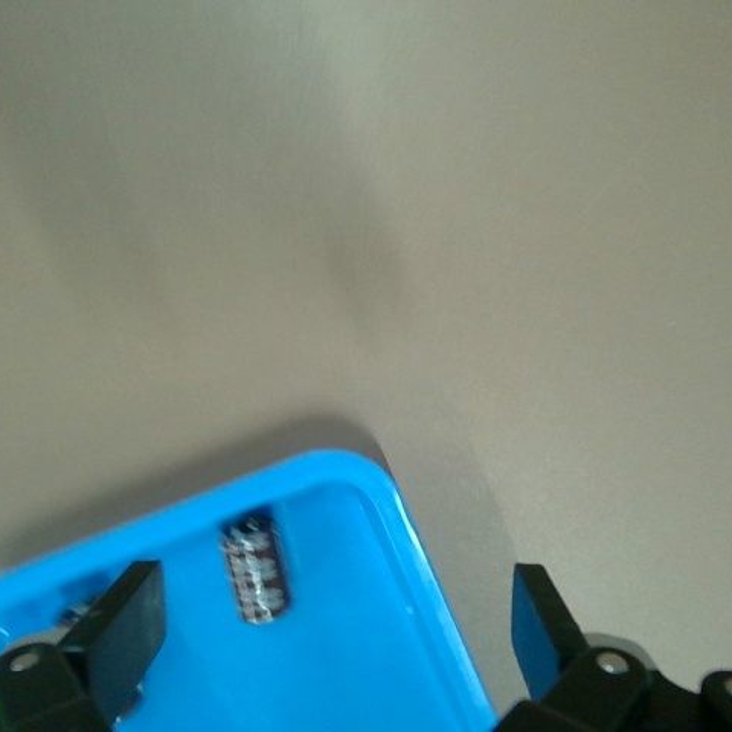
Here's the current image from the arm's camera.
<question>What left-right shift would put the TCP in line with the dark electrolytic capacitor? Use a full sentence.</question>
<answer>The side-to-side move that centers the gripper on the dark electrolytic capacitor is 0.050 metres to the left.</answer>
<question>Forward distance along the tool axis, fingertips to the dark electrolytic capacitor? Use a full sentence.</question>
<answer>Projected onto the approach axis, the distance from the fingertips to the dark electrolytic capacitor comes to 0.117 metres.</answer>
